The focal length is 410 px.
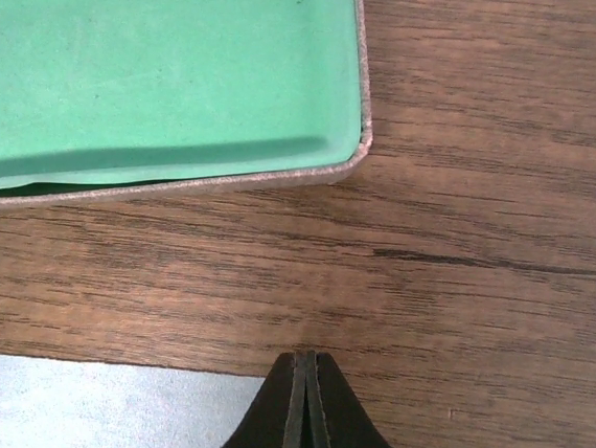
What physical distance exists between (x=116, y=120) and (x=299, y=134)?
0.048 m

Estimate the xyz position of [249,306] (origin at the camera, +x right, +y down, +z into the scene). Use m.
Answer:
(-0.012, 0.020, 0.101)

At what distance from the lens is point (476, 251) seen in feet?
0.320

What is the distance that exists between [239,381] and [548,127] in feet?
0.320

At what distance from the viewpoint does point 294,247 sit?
0.101 m

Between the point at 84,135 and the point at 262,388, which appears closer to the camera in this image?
the point at 262,388

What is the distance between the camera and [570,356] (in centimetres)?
9.4

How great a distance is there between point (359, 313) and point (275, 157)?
0.139 ft

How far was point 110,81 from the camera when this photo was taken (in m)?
0.106

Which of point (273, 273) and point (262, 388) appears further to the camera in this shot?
point (273, 273)

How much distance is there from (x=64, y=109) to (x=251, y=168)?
0.191ft

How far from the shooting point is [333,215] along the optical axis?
0.101 metres

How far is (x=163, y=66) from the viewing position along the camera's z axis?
0.346ft

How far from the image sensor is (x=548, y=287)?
0.096 meters

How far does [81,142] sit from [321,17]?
69 mm

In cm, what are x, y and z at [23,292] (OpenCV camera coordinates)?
(-7.2, 1.8, 10.6)

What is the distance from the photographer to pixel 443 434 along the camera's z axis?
3.73 inches

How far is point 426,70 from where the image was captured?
10.2 cm

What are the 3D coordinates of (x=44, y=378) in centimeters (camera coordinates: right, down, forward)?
(-6.5, 4.0, 10.3)

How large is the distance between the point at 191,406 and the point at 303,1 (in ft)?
0.346
